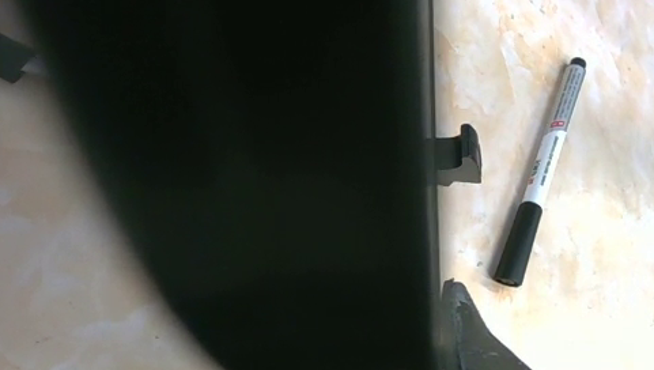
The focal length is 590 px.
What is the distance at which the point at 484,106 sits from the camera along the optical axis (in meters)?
0.269

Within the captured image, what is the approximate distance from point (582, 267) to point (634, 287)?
1.74 inches

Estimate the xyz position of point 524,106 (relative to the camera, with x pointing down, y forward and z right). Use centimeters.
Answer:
(-3.9, 28.3, 9.8)

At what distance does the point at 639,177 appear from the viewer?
322mm

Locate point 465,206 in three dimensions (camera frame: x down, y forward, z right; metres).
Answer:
(0.009, 0.249, 0.060)

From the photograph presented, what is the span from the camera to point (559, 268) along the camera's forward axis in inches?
10.62

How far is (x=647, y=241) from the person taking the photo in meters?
0.312

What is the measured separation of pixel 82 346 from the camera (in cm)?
16.9

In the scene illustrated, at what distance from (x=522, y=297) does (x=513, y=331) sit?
1.7 cm

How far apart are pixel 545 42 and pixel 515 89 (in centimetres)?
4.3

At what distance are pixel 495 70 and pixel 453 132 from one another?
48 mm

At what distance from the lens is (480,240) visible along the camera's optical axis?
0.248 metres

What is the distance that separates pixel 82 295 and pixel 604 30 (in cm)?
31.2

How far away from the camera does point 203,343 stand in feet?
0.601

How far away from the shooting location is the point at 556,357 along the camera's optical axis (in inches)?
10.02

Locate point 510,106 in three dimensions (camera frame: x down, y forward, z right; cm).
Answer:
(-3.8, 27.8, 8.9)

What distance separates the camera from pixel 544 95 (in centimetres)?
29.4
